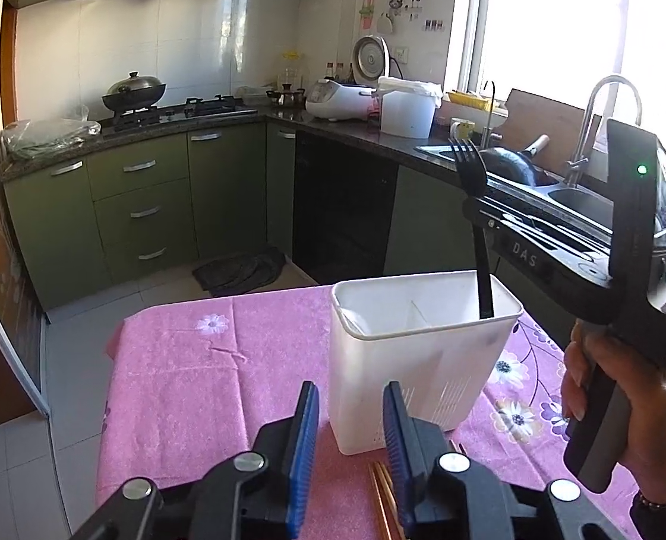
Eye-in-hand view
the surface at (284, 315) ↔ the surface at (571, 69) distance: 1470 millimeters
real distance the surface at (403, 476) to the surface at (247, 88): 2336 millimeters
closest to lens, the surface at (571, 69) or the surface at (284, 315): the surface at (284, 315)
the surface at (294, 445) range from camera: 83 millimeters
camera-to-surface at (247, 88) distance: 2017 millimeters
